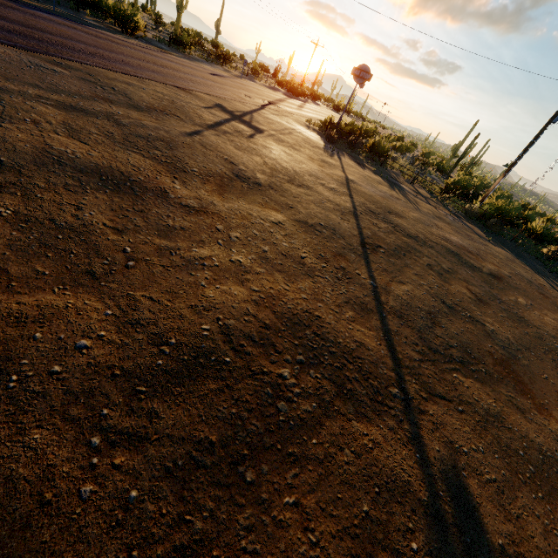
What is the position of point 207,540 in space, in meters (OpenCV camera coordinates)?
(-0.49, 1.80, 1.92)

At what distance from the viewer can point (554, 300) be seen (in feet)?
35.5

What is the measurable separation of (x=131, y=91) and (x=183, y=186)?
5.59 meters

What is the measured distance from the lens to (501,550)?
8.60 feet

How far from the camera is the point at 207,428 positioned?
242cm

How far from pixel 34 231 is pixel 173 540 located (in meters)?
3.32

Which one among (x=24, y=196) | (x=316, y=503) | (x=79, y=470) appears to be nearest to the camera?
(x=79, y=470)

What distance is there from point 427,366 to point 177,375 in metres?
3.74

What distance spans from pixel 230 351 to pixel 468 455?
3.09 m

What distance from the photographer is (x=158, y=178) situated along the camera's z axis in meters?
5.20

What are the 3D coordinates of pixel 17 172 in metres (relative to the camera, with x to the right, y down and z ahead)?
(-3.43, -1.40, 3.67)

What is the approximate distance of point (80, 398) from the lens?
2.18 metres

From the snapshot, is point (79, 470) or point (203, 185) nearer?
point (79, 470)

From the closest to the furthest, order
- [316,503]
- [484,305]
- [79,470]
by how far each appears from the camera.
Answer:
[79,470], [316,503], [484,305]

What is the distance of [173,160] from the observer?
607cm

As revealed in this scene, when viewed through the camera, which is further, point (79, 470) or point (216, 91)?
point (216, 91)

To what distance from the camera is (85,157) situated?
4570 mm

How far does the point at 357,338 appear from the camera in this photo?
415 cm

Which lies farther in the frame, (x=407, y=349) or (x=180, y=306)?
(x=407, y=349)

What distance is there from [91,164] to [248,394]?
4434 millimetres

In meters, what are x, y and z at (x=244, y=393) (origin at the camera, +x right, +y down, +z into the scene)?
(-0.34, 1.14, 2.78)

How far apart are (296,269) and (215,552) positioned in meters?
3.74

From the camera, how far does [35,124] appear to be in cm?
468
